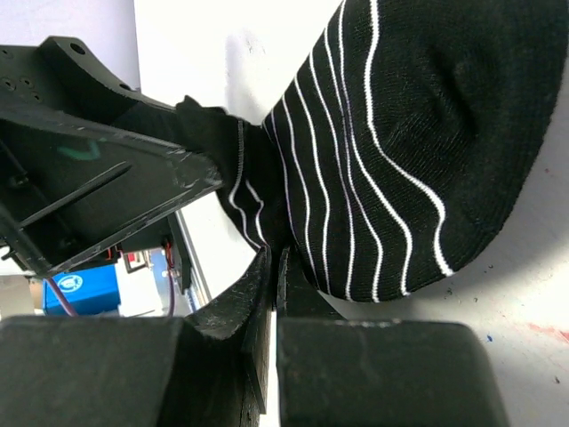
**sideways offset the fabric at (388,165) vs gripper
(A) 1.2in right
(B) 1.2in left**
(A)

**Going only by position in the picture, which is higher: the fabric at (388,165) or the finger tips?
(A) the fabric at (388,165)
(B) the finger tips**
(A)

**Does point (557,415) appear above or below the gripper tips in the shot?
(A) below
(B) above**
(A)

